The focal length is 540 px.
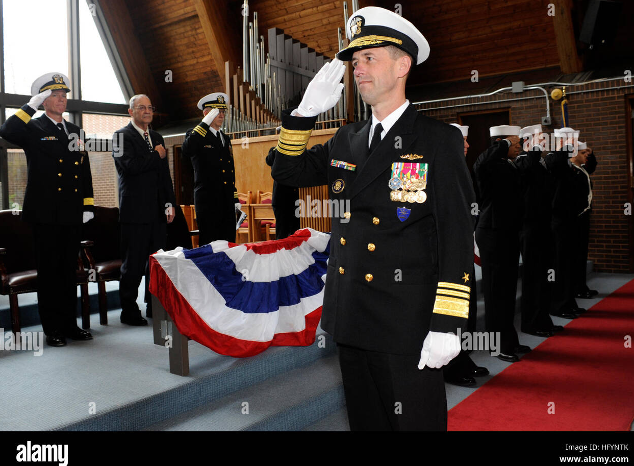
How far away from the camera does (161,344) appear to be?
117 inches

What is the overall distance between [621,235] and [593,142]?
1312mm

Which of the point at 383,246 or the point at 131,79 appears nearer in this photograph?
the point at 383,246

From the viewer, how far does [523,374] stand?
138 inches

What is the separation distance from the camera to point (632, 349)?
401cm

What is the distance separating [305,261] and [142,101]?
5.17ft

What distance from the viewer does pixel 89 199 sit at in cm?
363

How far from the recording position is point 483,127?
27.1 feet

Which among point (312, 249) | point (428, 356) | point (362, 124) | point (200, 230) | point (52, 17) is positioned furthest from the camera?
point (52, 17)

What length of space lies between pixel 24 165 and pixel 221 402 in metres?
8.04

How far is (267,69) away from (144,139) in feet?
12.3

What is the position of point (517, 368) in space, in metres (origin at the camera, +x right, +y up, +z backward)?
(1.36, -0.92, -3.65)

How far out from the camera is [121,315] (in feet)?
13.0

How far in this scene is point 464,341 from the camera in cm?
331

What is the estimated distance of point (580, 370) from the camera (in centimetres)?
358

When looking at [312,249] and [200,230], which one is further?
[200,230]

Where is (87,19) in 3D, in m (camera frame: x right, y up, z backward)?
(-4.27, 3.97, -10.11)

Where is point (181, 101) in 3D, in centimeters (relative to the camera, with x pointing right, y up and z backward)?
(-280, 271, -1120)

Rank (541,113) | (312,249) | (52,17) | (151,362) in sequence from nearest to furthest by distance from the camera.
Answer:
(151,362), (312,249), (541,113), (52,17)

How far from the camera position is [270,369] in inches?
121

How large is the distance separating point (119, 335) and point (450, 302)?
2.82 metres

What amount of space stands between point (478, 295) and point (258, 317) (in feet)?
10.4
